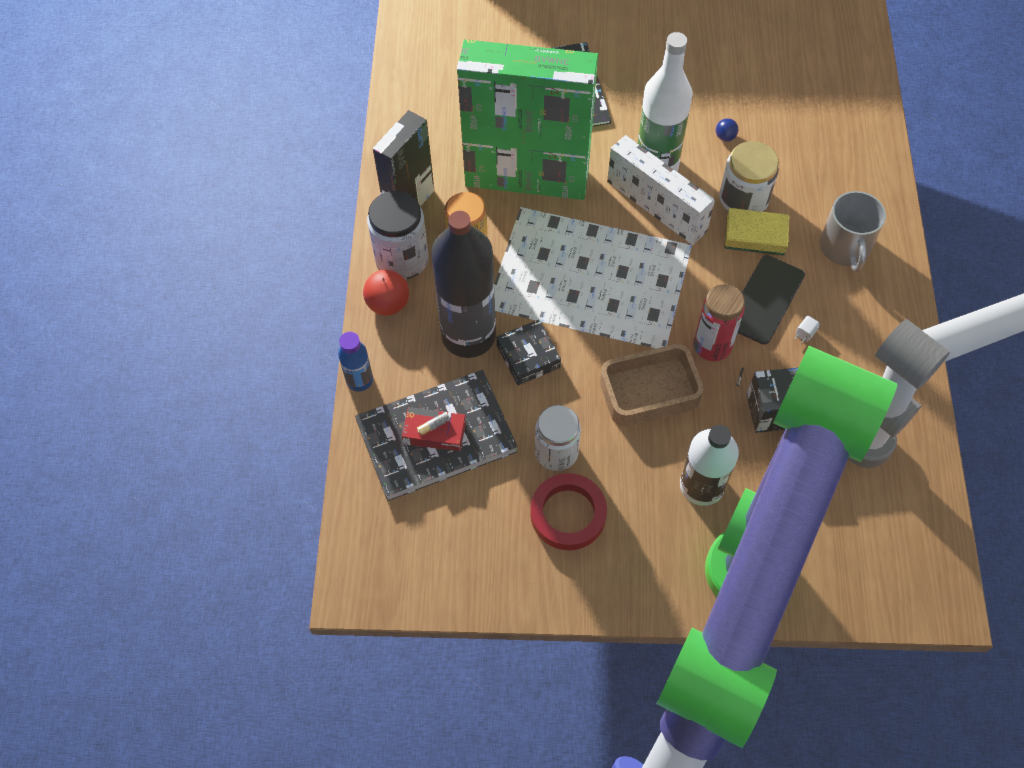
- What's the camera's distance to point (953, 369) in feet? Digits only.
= 8.5
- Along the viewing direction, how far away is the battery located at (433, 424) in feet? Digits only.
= 5.6
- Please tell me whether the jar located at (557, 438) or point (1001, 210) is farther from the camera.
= point (1001, 210)
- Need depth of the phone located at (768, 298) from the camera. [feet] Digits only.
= 6.2
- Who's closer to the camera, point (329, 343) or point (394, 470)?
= point (394, 470)
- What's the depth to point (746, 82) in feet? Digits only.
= 6.9
